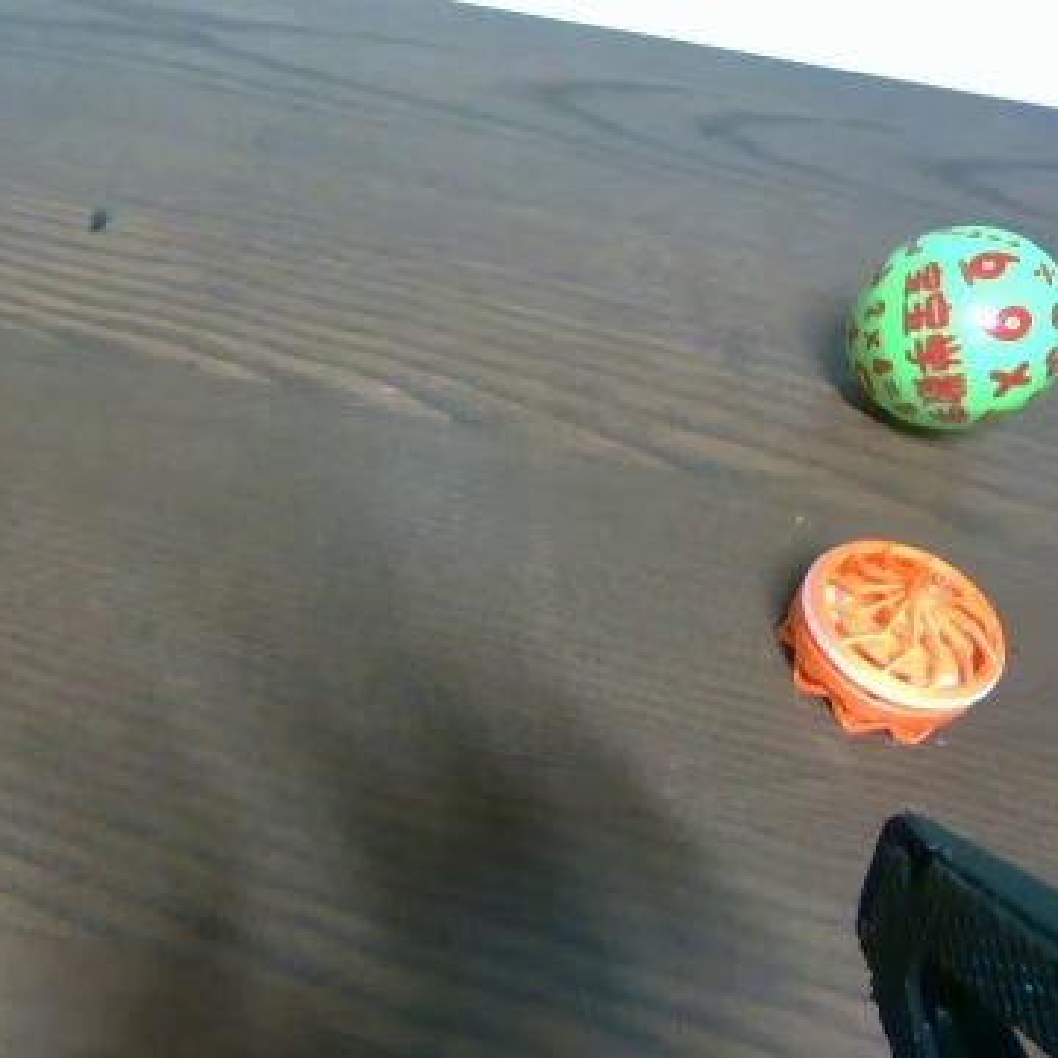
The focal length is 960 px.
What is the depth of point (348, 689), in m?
0.247
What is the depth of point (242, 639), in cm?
25.3
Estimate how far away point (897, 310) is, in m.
0.302
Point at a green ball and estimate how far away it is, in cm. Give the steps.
Location: (959, 333)
Edge pixels: (930, 233), (991, 417)
Size in pixels = sqrt((991 - 930)^2 + (417 - 233)^2) = 194 px
Actual size: about 6.2 cm
Depth = focal length * actual size / size in pixels = 960 * 6.2 / 194 = 30.7 cm
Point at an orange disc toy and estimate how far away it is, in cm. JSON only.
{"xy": [894, 636], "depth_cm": 24.3}
